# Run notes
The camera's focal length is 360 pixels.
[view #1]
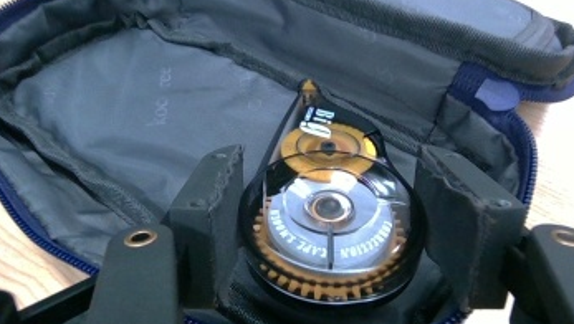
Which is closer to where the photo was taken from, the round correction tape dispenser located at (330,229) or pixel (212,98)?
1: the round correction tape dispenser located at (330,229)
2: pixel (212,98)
1: the round correction tape dispenser located at (330,229)
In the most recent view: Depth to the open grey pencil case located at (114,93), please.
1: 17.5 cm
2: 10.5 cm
1: 17.5 cm
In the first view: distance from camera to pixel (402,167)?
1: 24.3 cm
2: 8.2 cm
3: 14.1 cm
3: 14.1 cm
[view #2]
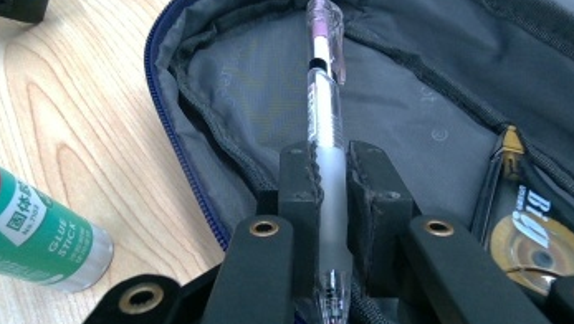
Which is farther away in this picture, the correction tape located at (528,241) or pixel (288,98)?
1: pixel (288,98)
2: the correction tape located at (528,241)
1: pixel (288,98)
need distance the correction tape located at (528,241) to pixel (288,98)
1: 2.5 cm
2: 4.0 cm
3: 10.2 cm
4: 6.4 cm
3: 10.2 cm
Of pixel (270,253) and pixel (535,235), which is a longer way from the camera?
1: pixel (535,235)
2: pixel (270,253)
1: pixel (535,235)
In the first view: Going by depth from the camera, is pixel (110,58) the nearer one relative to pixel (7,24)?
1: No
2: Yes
1: No
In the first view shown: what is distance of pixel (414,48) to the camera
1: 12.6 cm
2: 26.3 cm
1: 12.6 cm
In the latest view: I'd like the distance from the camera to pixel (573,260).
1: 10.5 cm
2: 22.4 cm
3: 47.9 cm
1: 10.5 cm
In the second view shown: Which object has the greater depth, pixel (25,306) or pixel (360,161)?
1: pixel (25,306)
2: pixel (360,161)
1: pixel (25,306)
